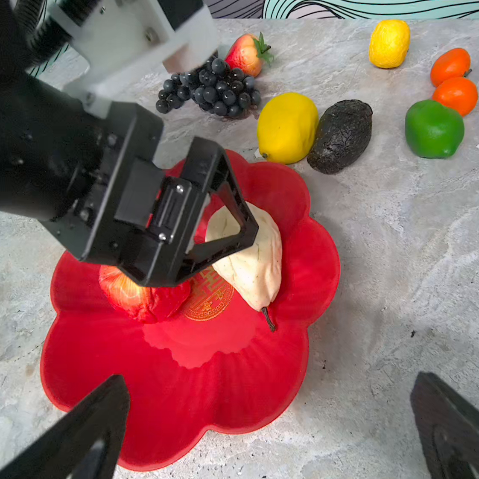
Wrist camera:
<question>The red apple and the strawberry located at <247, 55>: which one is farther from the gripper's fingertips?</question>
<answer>the strawberry</answer>
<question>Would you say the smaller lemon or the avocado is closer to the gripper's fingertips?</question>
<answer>the avocado</answer>
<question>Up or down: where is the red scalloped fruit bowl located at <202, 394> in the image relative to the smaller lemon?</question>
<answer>down</answer>
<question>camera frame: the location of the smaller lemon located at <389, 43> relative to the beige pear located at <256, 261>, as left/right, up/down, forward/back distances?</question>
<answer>165 millimetres to the right, then 246 millimetres up, then 144 millimetres forward</answer>
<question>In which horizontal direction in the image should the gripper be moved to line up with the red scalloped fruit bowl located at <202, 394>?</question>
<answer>left</answer>
